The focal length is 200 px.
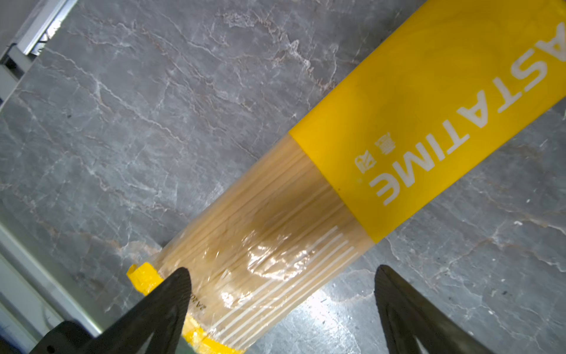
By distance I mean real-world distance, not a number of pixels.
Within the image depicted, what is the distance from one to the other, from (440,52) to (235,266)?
0.506ft

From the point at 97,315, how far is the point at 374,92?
240mm

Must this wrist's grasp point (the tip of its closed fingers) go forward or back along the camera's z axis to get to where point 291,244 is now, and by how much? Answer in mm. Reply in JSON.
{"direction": "forward", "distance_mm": 18}

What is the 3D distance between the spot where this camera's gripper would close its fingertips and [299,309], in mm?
64

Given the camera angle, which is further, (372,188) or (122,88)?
(122,88)

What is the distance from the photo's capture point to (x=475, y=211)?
0.421 feet

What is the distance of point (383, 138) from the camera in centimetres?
10.4

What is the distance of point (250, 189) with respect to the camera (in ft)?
0.374

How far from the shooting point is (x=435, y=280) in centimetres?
13.3

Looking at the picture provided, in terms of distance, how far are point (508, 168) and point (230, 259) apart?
7.12 inches

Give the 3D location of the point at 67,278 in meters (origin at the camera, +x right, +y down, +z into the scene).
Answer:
(-0.162, 0.077, 0.149)

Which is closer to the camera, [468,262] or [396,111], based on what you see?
[396,111]

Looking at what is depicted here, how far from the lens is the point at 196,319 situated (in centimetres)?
11.9

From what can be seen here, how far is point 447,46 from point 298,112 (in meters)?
0.083

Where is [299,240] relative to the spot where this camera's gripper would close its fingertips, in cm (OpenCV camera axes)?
(0.9, -1.3, 1.7)

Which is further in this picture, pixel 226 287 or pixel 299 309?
pixel 299 309

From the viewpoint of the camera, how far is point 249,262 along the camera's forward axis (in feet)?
0.377

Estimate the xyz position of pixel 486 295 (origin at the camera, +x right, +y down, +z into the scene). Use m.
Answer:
(0.136, 0.079, 0.132)

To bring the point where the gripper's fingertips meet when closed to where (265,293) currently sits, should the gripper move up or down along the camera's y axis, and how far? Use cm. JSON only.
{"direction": "down", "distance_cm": 1.9}

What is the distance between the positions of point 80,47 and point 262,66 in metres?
0.128

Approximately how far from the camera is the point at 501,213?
5.01 inches

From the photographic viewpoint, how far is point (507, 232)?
0.128 meters

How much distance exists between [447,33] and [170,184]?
0.185 metres

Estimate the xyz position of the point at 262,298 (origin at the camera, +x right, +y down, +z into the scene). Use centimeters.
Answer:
(-1.2, 7.2, 11.8)

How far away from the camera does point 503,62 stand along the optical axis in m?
0.097
